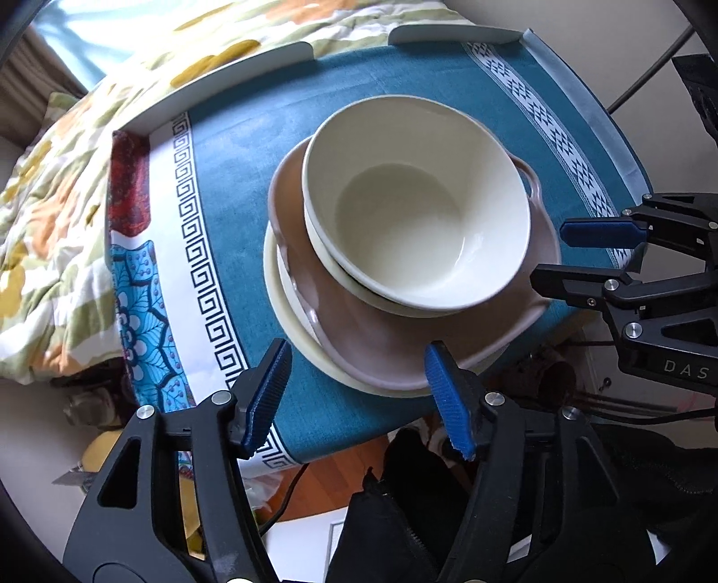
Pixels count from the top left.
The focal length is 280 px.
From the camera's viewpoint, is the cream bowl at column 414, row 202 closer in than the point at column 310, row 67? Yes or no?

Yes

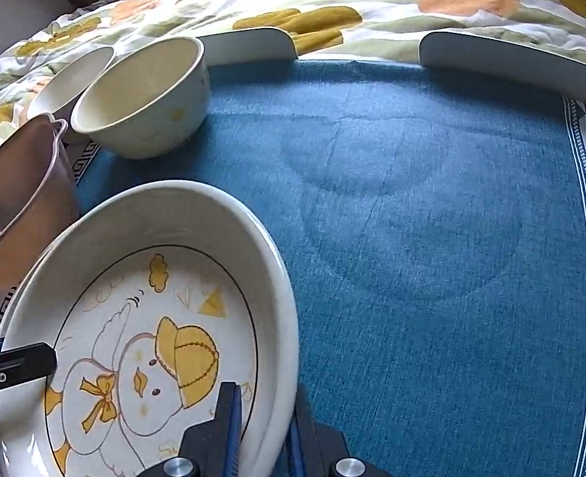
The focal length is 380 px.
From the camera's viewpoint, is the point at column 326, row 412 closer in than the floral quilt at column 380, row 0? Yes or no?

Yes

